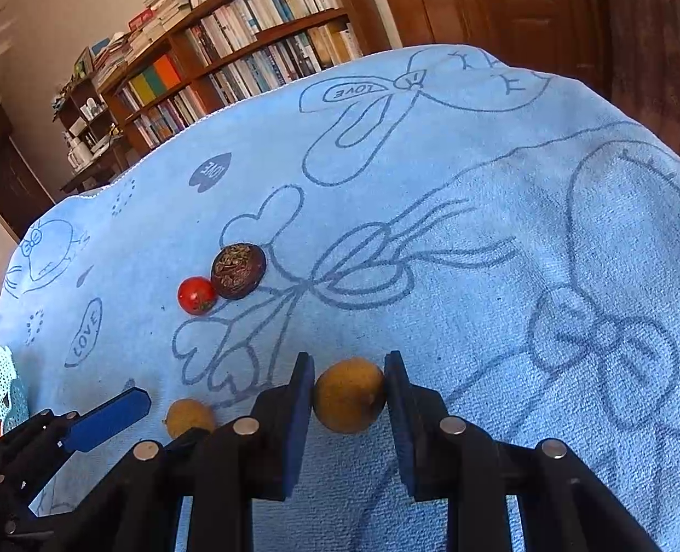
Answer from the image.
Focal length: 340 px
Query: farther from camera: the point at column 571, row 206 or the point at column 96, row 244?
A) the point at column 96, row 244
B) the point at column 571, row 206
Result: A)
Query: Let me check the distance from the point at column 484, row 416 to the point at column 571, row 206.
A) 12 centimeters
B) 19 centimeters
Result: A)
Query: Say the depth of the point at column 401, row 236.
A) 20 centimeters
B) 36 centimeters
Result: A)
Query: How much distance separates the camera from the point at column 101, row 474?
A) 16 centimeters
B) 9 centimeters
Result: A)
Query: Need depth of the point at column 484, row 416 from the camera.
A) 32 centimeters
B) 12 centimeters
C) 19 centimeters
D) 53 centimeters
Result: B)
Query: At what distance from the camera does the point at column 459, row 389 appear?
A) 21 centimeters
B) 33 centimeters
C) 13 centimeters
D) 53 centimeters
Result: C)
